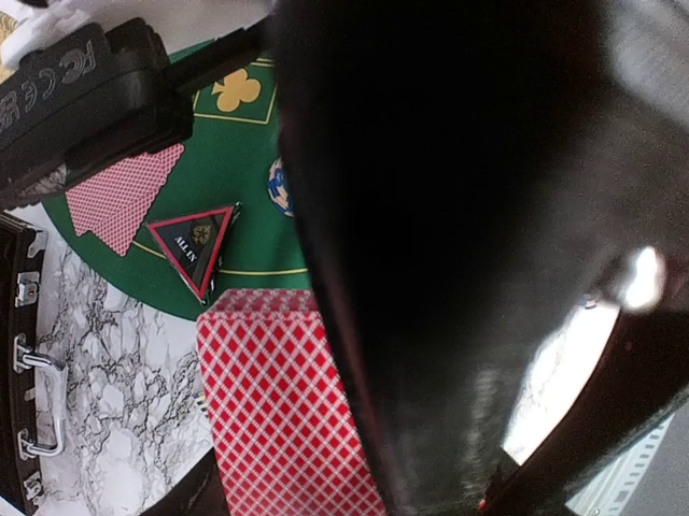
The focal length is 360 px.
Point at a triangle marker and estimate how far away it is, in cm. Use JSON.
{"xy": [197, 242], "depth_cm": 21.1}
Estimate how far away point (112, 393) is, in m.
0.229
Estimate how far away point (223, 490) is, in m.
0.071
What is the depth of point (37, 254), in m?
0.210
